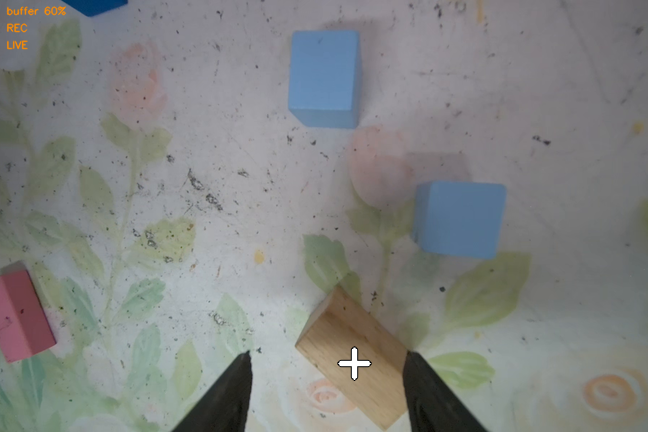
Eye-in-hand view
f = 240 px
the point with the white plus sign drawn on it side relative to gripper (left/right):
right
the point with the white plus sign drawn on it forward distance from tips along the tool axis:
0.7 inches
